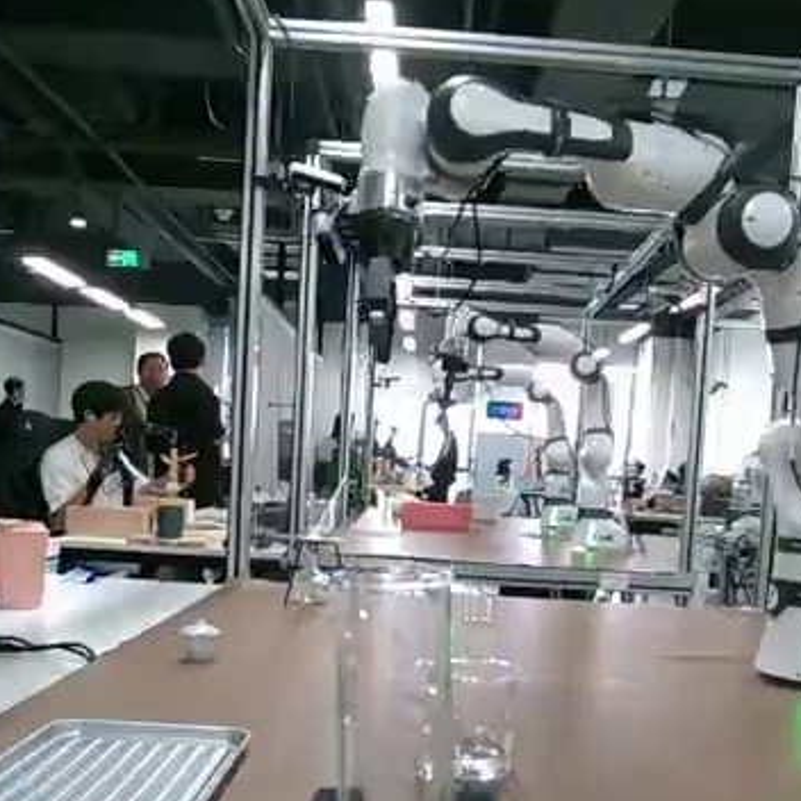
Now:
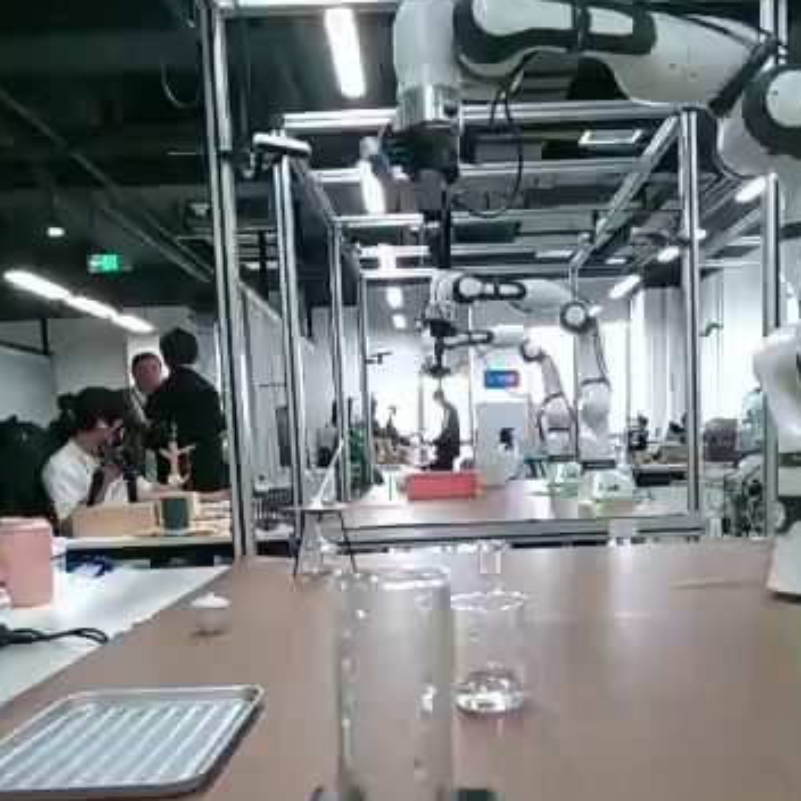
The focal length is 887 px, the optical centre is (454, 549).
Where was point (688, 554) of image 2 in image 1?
[677, 621]
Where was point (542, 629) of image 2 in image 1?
[529, 692]
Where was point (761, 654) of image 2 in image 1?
[744, 742]
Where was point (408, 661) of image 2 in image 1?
moved
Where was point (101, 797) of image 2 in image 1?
out of view
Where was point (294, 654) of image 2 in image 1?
[282, 694]
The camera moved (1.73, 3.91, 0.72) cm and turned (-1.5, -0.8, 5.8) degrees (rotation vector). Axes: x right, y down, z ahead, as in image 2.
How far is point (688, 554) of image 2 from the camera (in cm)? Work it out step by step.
Match in image 1: (677, 621)
Lens distortion: small
Corrected for the turn = (677, 621) rotated by (1.5, 0.8, -5.8) degrees = (695, 574)
Disparity in y = 574 - 554 = 20 px
Pixels from centre = 574 - 549 = 25 px
Depth = (focal length * move down - pixels from centre * move ahead) / disparity = (887 * 3.91 - 25 * 0.72) / 20 = (3468.17 - 18) / 20 = 3450.17 / 20 = 172.5 cm
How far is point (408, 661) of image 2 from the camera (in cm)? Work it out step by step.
Match in image 1: it moved, so can't triangulate
Depth by eye: about 13.3 cm
